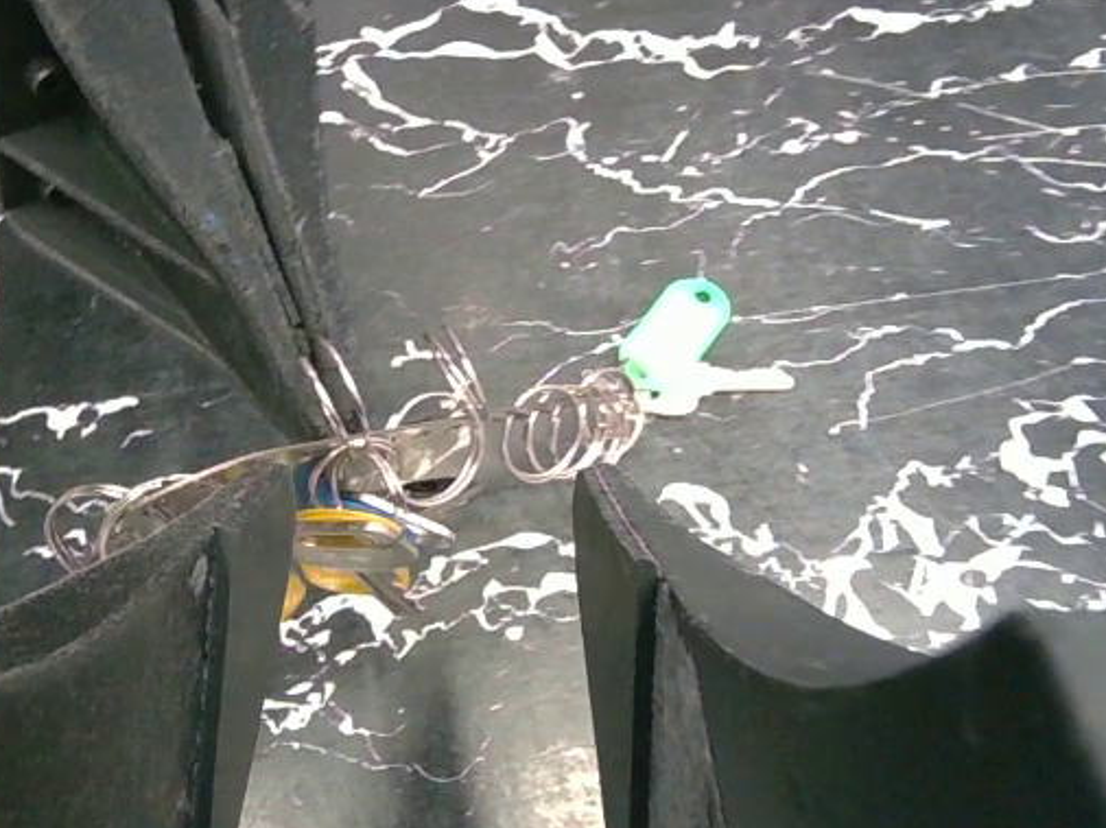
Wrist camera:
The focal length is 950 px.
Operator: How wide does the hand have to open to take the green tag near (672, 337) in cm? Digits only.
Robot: 2.3
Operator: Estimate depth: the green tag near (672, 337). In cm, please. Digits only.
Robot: 30.9
